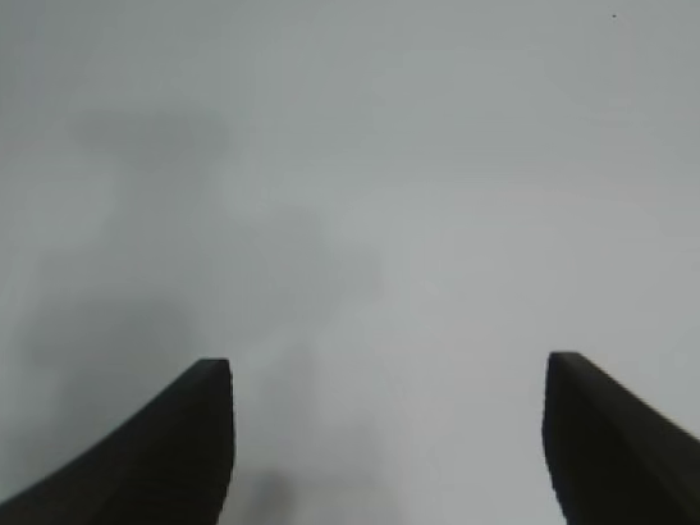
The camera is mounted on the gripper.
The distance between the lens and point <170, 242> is 369 millimeters.
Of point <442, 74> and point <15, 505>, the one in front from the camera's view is point <15, 505>.
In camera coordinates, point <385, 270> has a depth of 362 millimeters.
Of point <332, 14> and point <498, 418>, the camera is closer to point <498, 418>.
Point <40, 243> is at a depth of 368 millimeters.
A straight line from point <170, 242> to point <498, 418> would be 203 millimeters long.
